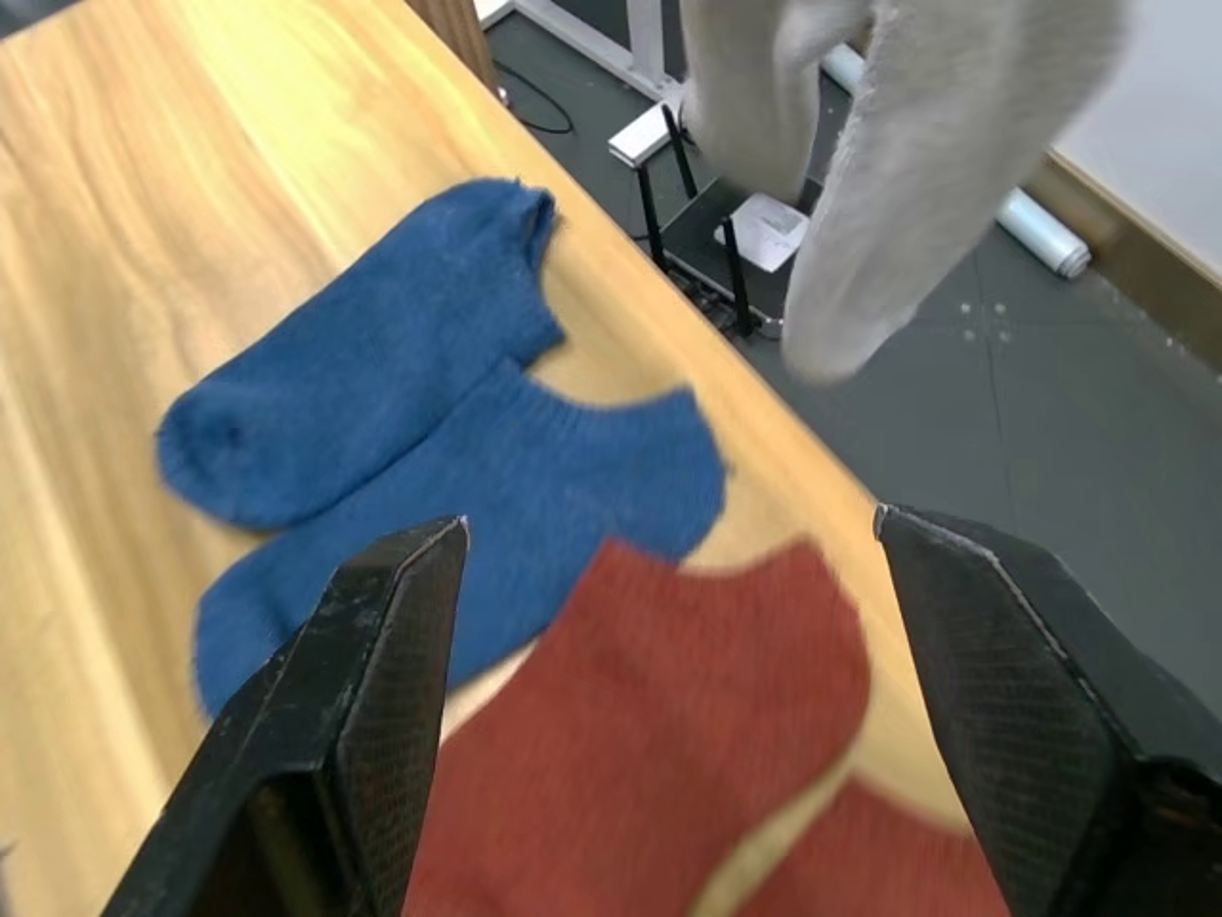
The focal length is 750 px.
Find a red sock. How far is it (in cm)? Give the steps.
Position in the image: (680, 702)
Edges: (525, 663), (742, 838)
Apparent size = sqrt((742 - 525)^2 + (838 - 663)^2) = 279 px
True size ≈ 8.1 cm
Distance from the camera = focal length * true size / apparent size = 750 * 8.1 / 279 = 21.8 cm
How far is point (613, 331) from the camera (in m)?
0.287
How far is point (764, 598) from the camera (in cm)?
23.4
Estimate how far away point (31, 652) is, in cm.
25.9
